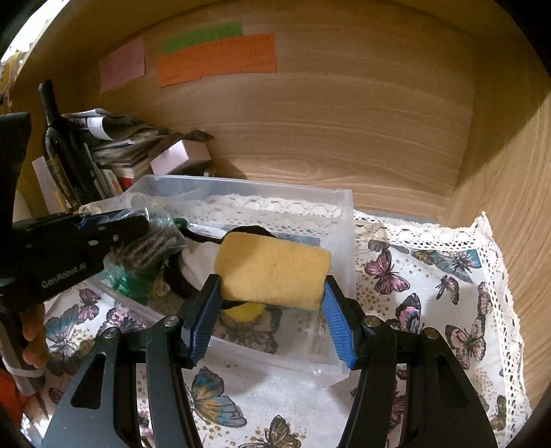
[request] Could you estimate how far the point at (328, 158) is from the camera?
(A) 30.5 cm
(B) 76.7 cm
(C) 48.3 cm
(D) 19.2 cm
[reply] (A)
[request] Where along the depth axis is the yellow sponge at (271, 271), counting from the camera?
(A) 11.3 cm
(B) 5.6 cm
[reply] (A)
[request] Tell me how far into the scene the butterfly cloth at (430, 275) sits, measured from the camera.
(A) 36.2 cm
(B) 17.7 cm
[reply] (B)
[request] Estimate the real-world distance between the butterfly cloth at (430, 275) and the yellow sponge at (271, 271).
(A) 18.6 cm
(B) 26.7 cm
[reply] (A)
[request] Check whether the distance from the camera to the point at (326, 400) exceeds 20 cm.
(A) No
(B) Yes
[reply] (A)
